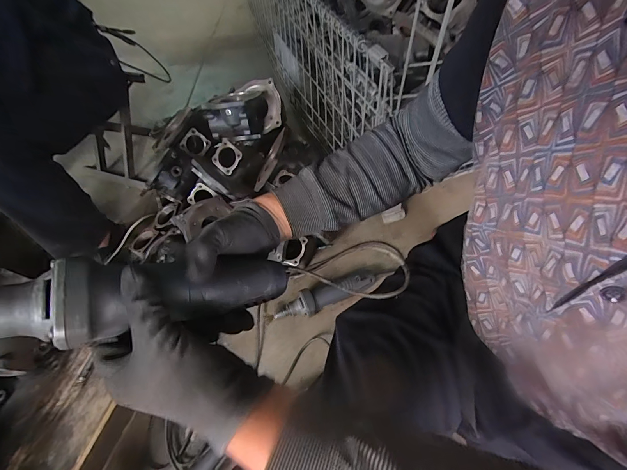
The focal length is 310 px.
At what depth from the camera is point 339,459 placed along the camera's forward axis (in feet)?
0.648

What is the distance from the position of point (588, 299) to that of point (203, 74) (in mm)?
1358

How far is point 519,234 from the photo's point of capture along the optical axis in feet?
0.767

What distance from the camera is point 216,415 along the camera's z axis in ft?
0.695

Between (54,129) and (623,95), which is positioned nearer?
(623,95)

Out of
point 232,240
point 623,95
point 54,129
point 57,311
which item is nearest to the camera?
point 623,95

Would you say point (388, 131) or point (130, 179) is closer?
point (388, 131)

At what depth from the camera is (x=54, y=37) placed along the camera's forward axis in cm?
66.9

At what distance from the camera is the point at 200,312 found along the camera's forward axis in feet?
0.963

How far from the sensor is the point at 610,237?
17.2cm

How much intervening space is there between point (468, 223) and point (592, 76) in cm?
14.1

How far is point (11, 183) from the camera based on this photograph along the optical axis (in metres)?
0.641

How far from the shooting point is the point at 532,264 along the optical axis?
230 millimetres

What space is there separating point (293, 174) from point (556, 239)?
2.101 ft

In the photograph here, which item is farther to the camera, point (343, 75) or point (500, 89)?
point (343, 75)

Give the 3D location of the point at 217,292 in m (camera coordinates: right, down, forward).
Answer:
(-0.091, 0.054, 0.293)

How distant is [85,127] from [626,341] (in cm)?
106.2

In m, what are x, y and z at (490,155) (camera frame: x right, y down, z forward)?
(0.145, -0.065, 0.253)

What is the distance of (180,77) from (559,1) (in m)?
1.432

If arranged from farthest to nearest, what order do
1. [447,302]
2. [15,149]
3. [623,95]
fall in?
[15,149] > [447,302] > [623,95]

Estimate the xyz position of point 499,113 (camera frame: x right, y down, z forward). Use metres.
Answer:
(0.153, -0.100, 0.255)

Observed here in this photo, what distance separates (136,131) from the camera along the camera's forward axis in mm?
1088

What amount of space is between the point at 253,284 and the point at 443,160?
258 mm
